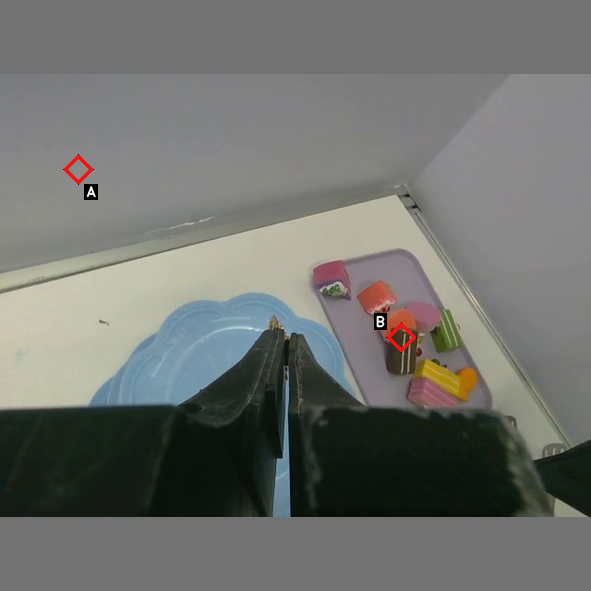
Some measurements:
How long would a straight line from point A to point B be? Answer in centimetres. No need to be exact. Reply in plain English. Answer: roughly 44 cm
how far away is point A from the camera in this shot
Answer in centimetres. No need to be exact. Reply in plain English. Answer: Around 35 cm.
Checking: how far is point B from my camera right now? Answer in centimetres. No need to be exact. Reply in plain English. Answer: 51 cm or so.
